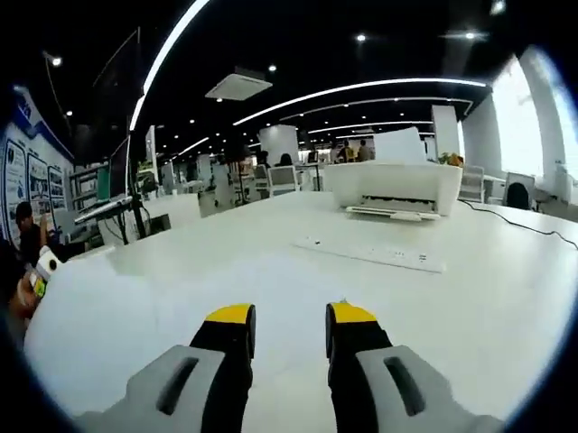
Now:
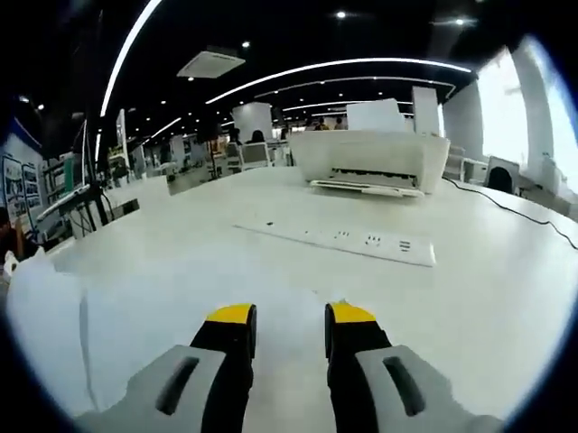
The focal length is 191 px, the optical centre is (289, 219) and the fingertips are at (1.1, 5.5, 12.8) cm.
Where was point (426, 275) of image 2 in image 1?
[438, 284]
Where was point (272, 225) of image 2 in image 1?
[319, 244]
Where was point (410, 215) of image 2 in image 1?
[429, 235]
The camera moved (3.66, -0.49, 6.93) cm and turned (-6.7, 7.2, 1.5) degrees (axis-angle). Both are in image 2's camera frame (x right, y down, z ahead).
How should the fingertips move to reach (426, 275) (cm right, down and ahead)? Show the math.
Match in image 1: (438, 284)
Lens distortion: too large to triangulate
Depth ≈ 15.3 cm
Right of the camera ≈ 14.1 cm
Down from the camera ≈ 5.8 cm
From the fingertips = (right, down, depth) − fingertips = (14.1, 5.8, 15.3) − (1.1, 5.5, 12.8) = (13.0, 0.3, 2.5) cm
Is that point where the fingertips would close? no
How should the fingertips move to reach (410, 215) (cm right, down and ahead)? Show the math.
Match in image 1: (429, 235)
Lens distortion: too large to triangulate
Depth ≈ 29.1 cm
Right of the camera ≈ 21.5 cm
Down from the camera ≈ -0.7 cm
From the fingertips = (right, down, depth) − fingertips = (21.5, -0.7, 29.1) − (1.1, 5.5, 12.8) = (20.4, -6.2, 16.3) cm
Is that point where the fingertips would close? no
